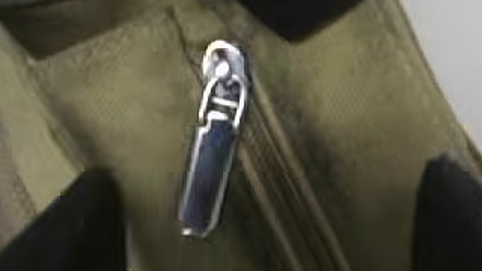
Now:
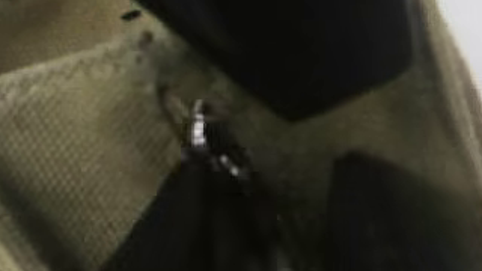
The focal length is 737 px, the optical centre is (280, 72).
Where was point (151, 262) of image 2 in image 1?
on the gripper
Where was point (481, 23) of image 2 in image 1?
[460, 49]
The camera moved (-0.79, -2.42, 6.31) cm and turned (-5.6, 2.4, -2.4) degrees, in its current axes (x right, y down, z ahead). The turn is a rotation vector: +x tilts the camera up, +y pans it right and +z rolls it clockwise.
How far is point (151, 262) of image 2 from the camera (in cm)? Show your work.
In image 1: it moves with the camera, so can't triangulate
Depth ≈ 8.8 cm
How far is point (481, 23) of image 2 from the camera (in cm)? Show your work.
In image 1: (460, 49)
Lens distortion: small
With the camera's turn undone = (460, 49) rotated by (5.6, -2.4, 2.4) degrees = (431, -16)
Disparity in x = 431 - 481 = -50 px
Pixels from centre = 431 - 280 = 151 px
Depth = (focal length * move right - pixels from centre * move ahead) / disparity = (737 * (-0.79) - 151 * 6.31) / (-50) = (-582.23 - 952.81) / (-50) = -1535.04 / (-50) = 30.7 cm
